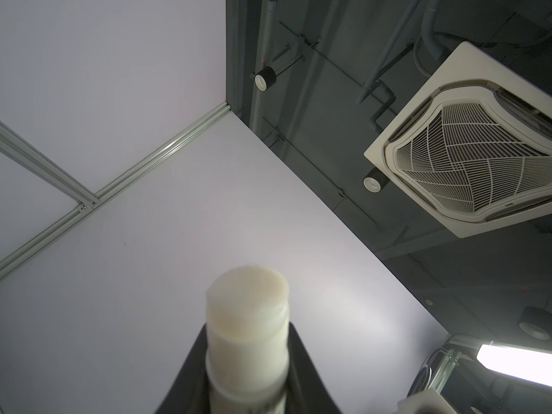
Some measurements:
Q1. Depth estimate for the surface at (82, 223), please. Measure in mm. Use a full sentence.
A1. In this image, the depth of the surface at (82, 223) is roughly 657 mm.

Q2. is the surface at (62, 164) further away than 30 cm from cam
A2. yes

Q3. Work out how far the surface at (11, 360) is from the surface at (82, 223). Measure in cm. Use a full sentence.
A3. The 3D distance between the surface at (11, 360) and the surface at (82, 223) comes to 35.7 cm.

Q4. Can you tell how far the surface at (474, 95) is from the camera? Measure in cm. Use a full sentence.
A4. The distance between the lens and the surface at (474, 95) is 137.5 cm.

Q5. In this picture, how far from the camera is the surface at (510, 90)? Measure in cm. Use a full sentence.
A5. Measured from the camera, the surface at (510, 90) is 128.4 cm away.

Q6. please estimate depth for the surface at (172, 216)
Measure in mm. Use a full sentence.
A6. Looking through the camera, the surface at (172, 216) is about 715 mm away.

